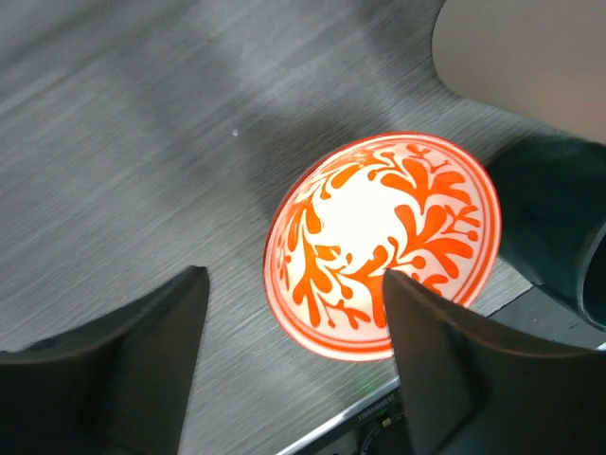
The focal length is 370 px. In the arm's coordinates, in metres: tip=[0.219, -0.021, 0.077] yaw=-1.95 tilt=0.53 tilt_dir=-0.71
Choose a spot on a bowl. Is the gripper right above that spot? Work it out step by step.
Bowl: pixel (401, 201)
Spot straight below the gripper: (284, 246)
Error right in the image ≈ 0.066 m
Error up in the image ≈ 0.013 m
Image right, in the arm's axes = (cos(yaw), sin(yaw)) = (cos(-1.95), sin(-1.95)) = (-0.370, -0.929)
Image up, in the arm's axes = (-sin(yaw), cos(yaw)) = (0.929, -0.370)
Move = error right × image right + error up × image up = 0.066 × (-0.370, -0.929) + 0.013 × (0.929, -0.370) = (-0.012, -0.066) m
New position = tip + move = (0.219, -0.021) + (-0.012, -0.066) = (0.207, -0.087) m
Distance to move = √((-0.012)² + (-0.066)²) = 0.067 m
Lined up (within 0.02 m)? 0.067 ≥ 0.02, so no
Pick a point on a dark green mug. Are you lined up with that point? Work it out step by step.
Dark green mug: pixel (550, 179)
Spot straight below the gripper: (284, 246)
Error right in the image ≈ 0.135 m
Error up in the image ≈ 0.028 m
Image right, in the arm's axes = (cos(yaw), sin(yaw)) = (cos(-1.95), sin(-1.95)) = (-0.370, -0.929)
Image up, in the arm's axes = (-sin(yaw), cos(yaw)) = (0.929, -0.370)
Move = error right × image right + error up × image up = 0.135 × (-0.370, -0.929) + 0.028 × (0.929, -0.370) = (-0.024, -0.136) m
New position = tip + move = (0.219, -0.021) + (-0.024, -0.136) = (0.195, -0.157) m
Distance to move = √((-0.024)² + (-0.136)²) = 0.138 m
Lined up (within 0.02 m)? 0.138 ≥ 0.02, so no
